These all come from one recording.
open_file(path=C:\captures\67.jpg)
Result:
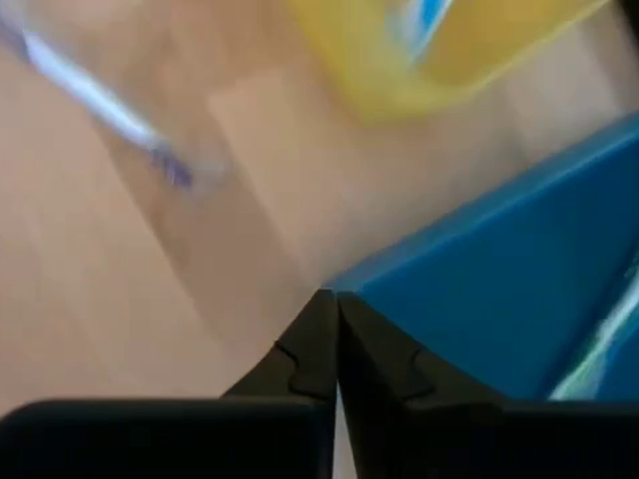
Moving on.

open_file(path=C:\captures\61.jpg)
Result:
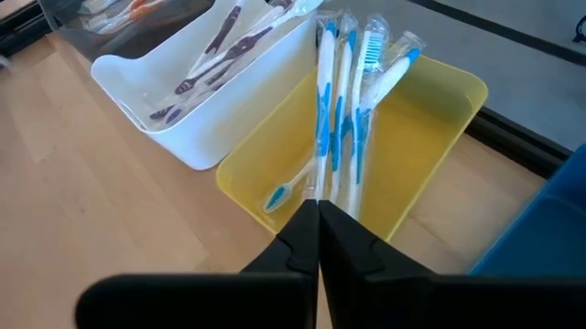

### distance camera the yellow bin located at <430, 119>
28.2 centimeters

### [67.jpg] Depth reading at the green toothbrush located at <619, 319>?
23.7 centimeters

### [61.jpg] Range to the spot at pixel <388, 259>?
6.5 centimeters

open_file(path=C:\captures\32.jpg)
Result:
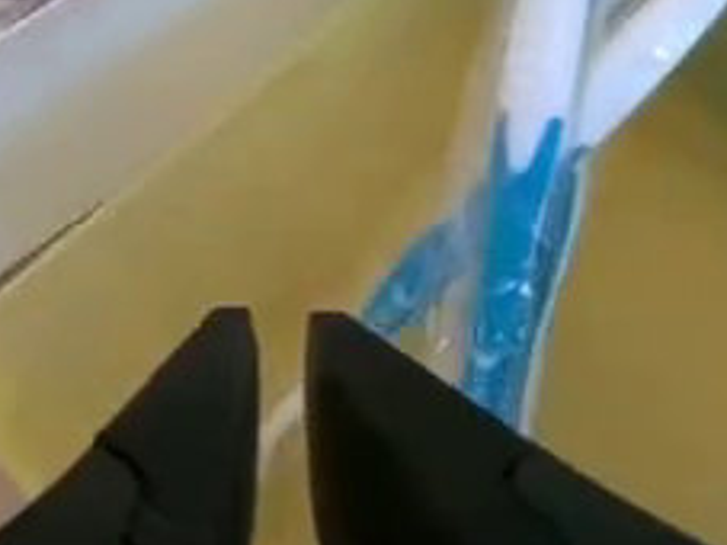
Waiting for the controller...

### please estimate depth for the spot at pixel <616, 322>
26.0 centimeters

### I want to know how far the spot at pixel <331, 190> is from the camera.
25.5 centimeters

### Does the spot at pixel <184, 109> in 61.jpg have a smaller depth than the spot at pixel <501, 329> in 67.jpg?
no

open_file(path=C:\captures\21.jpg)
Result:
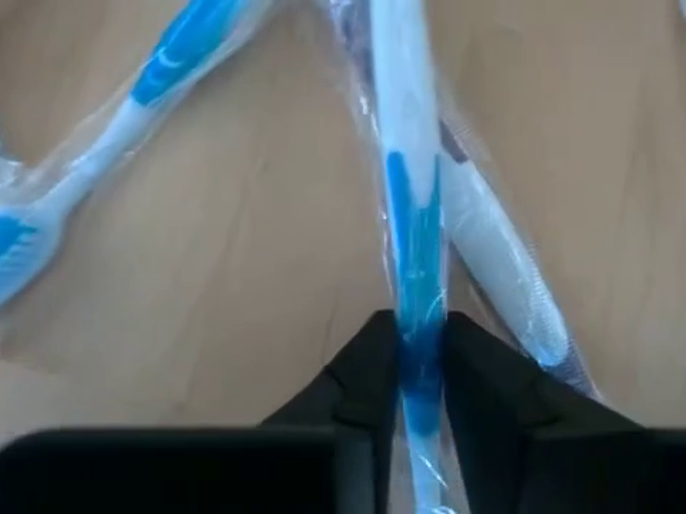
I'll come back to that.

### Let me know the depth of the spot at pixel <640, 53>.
10.6 centimeters

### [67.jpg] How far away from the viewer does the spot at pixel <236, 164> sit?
19.5 centimeters

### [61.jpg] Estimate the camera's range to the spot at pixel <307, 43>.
27.8 centimeters

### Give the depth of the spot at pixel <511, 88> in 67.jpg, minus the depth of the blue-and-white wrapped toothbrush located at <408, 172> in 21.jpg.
13.7 centimeters

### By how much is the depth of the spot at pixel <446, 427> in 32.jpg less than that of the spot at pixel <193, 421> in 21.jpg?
2.4 centimeters

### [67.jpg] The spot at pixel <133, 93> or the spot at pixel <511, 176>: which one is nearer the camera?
the spot at pixel <133, 93>

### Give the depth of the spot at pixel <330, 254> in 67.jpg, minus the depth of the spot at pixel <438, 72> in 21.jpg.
9.9 centimeters

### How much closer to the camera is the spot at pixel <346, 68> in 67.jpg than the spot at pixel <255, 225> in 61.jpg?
7.9 centimeters

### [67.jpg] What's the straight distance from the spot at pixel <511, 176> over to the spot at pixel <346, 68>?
11.2 centimeters

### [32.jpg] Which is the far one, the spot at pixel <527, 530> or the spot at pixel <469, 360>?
the spot at pixel <469, 360>

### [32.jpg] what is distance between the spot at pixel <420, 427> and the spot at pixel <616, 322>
18.7 centimeters

